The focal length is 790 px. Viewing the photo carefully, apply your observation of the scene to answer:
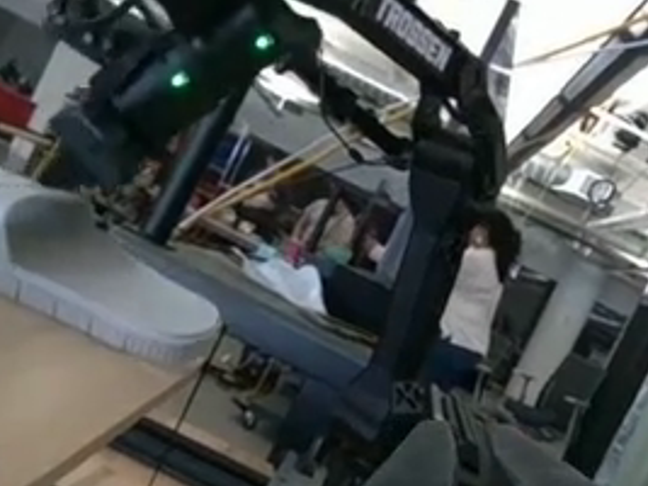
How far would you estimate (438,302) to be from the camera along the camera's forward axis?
71.1 cm

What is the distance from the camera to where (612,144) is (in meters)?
4.55

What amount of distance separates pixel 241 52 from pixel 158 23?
0.172ft

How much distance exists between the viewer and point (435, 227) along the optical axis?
2.302 feet

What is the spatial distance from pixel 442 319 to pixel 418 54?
0.27m

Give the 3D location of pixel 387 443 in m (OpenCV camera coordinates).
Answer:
(0.060, 0.190, 0.733)

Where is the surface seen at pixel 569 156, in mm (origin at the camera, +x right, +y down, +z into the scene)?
(1464, -512, 4639)

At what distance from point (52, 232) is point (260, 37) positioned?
17.4 cm

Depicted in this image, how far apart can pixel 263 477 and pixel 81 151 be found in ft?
1.45

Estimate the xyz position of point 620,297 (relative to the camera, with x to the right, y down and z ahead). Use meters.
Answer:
(1.732, 0.316, 4.452)

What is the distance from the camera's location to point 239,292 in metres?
1.10

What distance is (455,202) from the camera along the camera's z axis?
0.69 metres

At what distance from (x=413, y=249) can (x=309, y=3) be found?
0.27m

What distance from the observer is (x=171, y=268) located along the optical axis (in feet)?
3.54

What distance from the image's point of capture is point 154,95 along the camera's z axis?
502mm

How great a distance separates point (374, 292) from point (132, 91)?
845 mm

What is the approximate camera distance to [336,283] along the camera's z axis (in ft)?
4.35

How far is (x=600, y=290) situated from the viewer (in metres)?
4.49
